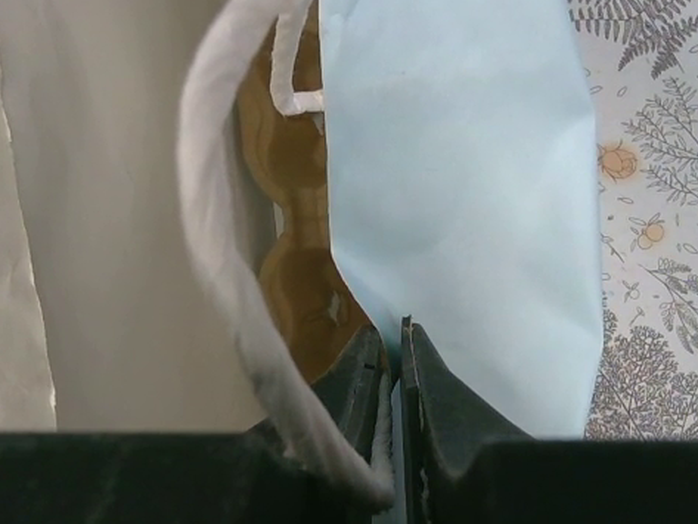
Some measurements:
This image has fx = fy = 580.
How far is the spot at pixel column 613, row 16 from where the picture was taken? 30.9 cm.
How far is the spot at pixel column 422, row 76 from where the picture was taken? 16.5 cm.
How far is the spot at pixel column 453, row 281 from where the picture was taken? 16.3 cm.
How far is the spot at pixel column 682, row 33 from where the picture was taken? 30.2 cm.
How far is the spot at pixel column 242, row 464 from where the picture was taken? 4.1 cm.
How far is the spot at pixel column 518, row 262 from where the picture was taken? 16.9 cm.
